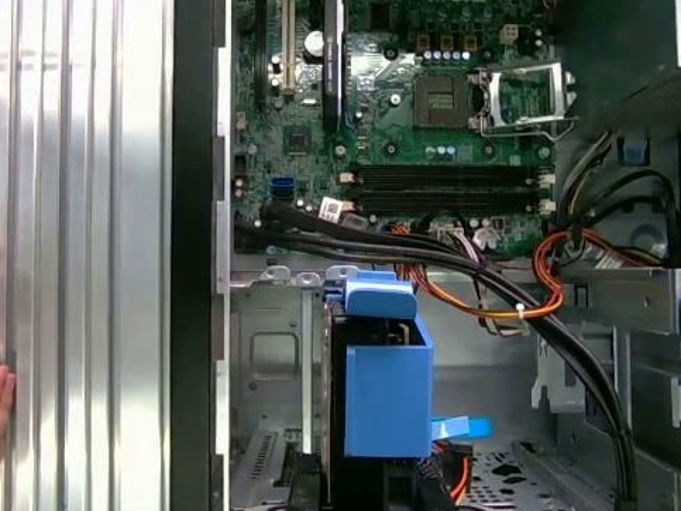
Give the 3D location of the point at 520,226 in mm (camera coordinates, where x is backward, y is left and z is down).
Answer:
(-427, -138, -22)

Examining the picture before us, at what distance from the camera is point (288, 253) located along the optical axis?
41.8cm

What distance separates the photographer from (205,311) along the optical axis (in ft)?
0.85

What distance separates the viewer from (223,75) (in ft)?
0.89

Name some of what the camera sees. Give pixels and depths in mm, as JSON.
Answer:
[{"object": "worktop", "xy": [69, 189], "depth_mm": 432}, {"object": "disk", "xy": [388, 380], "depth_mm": 119}]

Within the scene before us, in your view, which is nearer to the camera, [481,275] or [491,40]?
[481,275]

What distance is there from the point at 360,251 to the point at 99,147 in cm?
23.3

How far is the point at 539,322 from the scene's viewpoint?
13.58 inches

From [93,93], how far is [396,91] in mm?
238

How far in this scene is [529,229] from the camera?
1.402ft

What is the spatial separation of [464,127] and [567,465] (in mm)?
257

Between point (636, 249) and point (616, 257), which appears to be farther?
point (636, 249)

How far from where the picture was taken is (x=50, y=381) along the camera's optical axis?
42.6 centimetres

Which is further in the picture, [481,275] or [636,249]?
[636,249]

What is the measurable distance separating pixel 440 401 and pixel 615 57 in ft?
0.89

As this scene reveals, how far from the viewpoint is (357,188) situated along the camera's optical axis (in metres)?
0.42

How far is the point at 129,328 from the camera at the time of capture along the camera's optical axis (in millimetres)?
429

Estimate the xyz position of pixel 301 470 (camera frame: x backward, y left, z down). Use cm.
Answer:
(-13.7, 1.0, 5.3)
